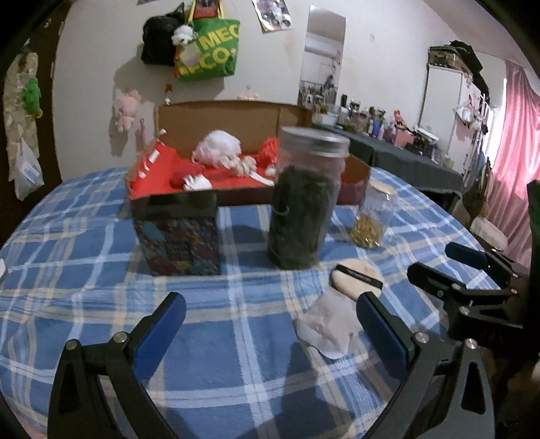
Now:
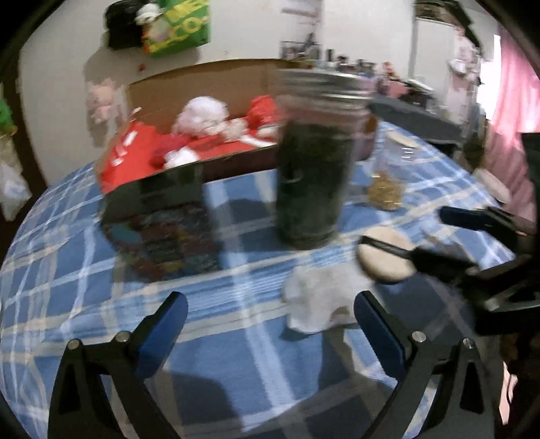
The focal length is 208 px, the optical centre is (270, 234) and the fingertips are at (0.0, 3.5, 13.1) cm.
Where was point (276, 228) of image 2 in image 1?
[268, 250]
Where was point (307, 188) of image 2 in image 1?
[295, 221]
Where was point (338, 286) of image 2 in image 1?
[311, 299]
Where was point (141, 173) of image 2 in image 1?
[162, 190]
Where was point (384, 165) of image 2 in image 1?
[367, 210]
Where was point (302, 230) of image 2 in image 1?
[288, 254]
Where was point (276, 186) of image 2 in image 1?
[270, 216]
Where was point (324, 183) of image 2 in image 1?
[308, 218]
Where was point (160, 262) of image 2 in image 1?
[173, 260]
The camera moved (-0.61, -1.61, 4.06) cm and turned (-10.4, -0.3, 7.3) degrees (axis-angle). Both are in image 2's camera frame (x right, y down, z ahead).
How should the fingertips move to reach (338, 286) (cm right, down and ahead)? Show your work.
Same point in image 1: (311, 299)
Lens distortion: small
With the camera's turn undone = (311, 299) rotated by (10.4, 0.3, -7.3) degrees = (316, 254)
Shift in y = 254 - 286 = -32 px
Pixels from centre = 254 - 234 = 20 px
Depth = (focal length × move down - pixels from centre × move ahead) / shift = (208 × (-1.61) - 20 × 4.06) / (-32) = (-334.88 - 81.2) / (-32) = -416.08 / (-32) = 13.0 cm
Right of the camera ≈ 4.5 cm
Down from the camera ≈ 3.4 cm
Offset = (right, down, depth) - fingertips = (4.5, 3.4, 13.0) - (0.0, 3.5, 13.1) = (4.5, -0.1, -0.1) cm
Between the fingers? maybe
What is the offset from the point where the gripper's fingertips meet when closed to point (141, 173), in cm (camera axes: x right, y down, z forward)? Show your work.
Same point in image 1: (162, 190)
Lens distortion: too large to triangulate
Estimated depth ≈ 22.4 cm
Right of the camera ≈ -16.7 cm
Down from the camera ≈ -8.0 cm
Offset = (right, down, depth) - fingertips = (-16.7, -8.0, 22.4) - (0.0, 3.5, 13.1) = (-16.7, -11.5, 9.3) cm
Between the fingers? no
